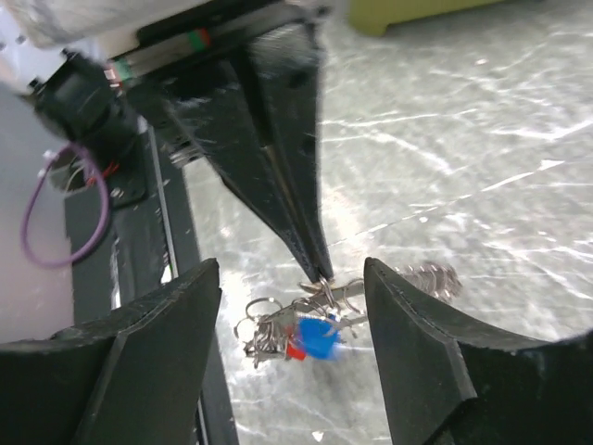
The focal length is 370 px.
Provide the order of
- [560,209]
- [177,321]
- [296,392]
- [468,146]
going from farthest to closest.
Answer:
[468,146]
[560,209]
[296,392]
[177,321]

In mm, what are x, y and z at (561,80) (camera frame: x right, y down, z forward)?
(333, -181, 464)

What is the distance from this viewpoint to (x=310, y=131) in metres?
0.138

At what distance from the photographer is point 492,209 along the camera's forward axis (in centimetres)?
40.1

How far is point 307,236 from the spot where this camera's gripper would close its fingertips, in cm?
2.4

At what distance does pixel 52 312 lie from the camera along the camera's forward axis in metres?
0.418

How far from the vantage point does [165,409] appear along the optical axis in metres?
0.092

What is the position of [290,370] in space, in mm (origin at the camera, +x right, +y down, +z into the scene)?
(-13, 147, 358)

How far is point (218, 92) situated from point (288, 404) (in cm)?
31.9

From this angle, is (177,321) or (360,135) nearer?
(177,321)

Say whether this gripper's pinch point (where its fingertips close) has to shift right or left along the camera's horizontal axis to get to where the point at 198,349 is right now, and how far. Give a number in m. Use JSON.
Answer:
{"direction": "left", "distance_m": 0.029}

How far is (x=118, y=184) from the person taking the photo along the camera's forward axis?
0.480 m

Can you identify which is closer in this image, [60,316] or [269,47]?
[269,47]

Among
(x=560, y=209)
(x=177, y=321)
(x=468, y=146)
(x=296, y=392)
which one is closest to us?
(x=177, y=321)

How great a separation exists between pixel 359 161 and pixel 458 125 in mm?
134

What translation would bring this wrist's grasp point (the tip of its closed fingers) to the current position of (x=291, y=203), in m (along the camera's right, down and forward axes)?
(0.000, -0.026, 0.009)

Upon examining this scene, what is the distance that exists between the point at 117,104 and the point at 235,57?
1.443 ft

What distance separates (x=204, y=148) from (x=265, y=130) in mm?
23

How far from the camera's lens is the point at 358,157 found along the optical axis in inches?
17.97

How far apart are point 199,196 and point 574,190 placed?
0.436 meters

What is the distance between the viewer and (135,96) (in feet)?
0.363

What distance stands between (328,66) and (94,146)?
0.339 m

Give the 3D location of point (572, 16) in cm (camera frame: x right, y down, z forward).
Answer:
(37.9, -28.8, 50.9)

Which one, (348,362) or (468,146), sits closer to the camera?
(348,362)

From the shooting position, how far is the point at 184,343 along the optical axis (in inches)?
4.14

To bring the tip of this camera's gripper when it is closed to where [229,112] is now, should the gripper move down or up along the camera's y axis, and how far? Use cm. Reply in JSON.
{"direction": "up", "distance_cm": 5.3}

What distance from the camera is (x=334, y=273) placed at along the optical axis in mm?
396
